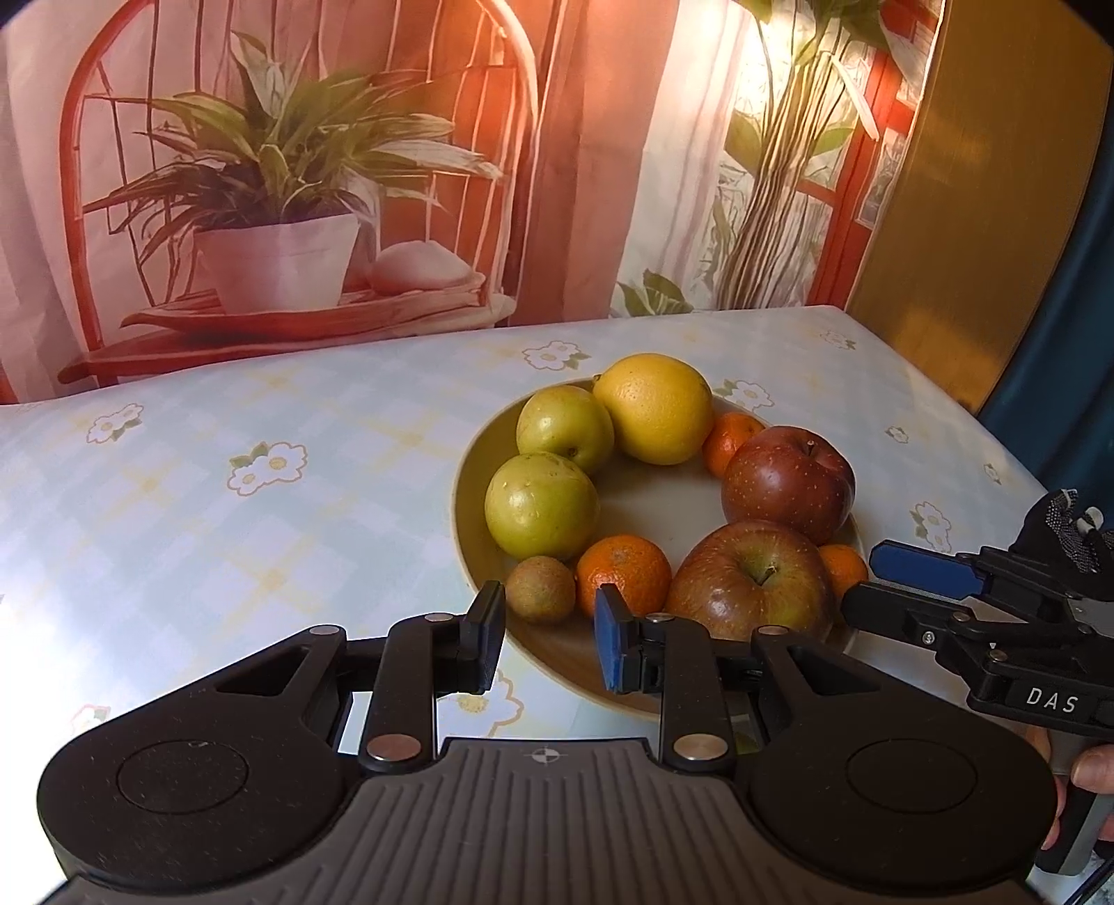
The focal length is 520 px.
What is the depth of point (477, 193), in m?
0.385
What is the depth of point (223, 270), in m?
0.347
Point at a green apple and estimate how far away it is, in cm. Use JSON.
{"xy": [562, 419], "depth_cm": 23.1}
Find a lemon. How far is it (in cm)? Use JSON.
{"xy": [655, 397], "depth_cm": 24.2}
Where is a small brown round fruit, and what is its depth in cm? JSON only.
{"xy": [539, 585], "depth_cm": 18.4}
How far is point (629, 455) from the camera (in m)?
0.261
